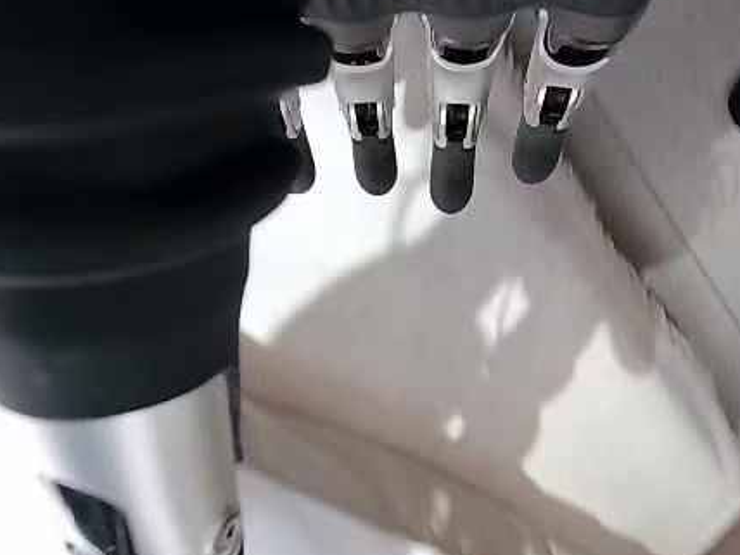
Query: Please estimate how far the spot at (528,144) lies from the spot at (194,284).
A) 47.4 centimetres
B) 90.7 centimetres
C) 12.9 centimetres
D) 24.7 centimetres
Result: C) 12.9 centimetres
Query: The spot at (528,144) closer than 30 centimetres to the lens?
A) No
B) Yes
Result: B) Yes
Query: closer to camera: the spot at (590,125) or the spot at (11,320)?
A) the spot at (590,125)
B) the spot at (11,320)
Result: B) the spot at (11,320)
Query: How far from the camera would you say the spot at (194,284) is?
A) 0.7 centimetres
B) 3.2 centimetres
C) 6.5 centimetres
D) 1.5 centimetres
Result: C) 6.5 centimetres
